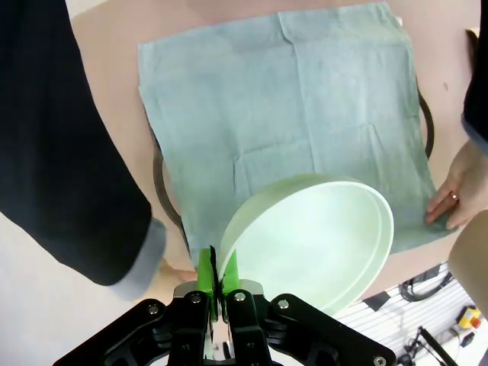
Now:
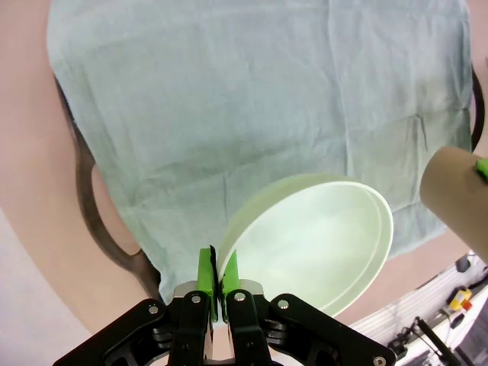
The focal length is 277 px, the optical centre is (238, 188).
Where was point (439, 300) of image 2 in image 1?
[448, 317]
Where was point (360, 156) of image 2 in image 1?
[324, 153]
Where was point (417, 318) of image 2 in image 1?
[420, 327]
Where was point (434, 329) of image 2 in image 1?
[443, 345]
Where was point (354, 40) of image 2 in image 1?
[313, 75]
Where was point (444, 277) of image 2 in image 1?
[450, 292]
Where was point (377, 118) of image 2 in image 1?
[335, 126]
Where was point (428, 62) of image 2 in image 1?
[376, 84]
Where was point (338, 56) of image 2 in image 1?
[301, 86]
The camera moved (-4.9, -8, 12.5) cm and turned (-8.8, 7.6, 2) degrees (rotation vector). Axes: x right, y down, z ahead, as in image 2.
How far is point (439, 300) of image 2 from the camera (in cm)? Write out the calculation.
Match in image 1: (448, 317)
Lens distortion: too large to triangulate
Depth ≈ 73.8 cm
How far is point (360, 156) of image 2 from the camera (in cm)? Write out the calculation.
Match in image 1: (324, 153)
Lens distortion: too large to triangulate
Depth ≈ 24.5 cm
